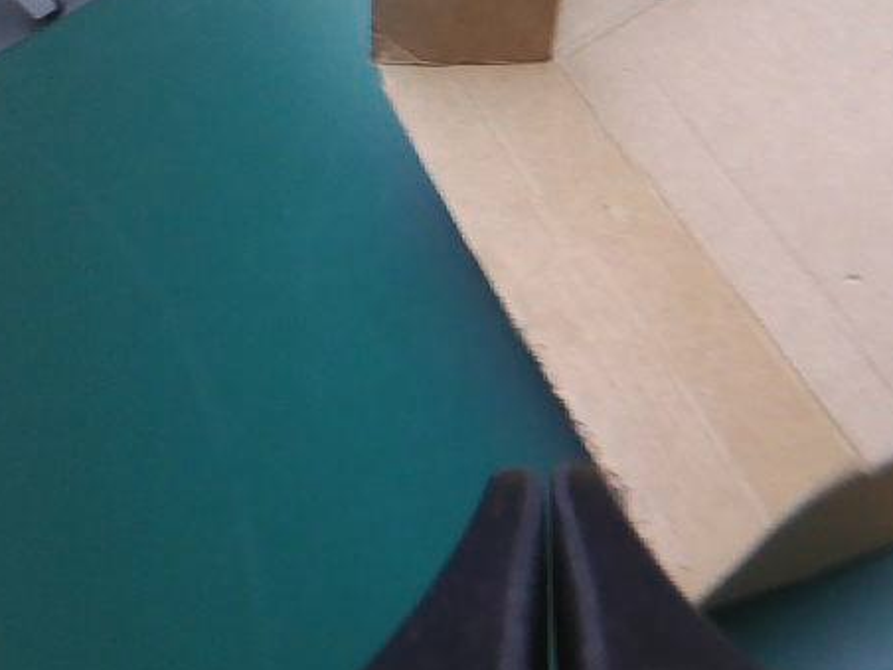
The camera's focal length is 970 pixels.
Where does the box at (842, 194) sit laterally compared with the fingertips, in cm? Use a full sentence. Answer: To be in line with the box at (842, 194), the fingertips should slide 13.1 cm to the right.
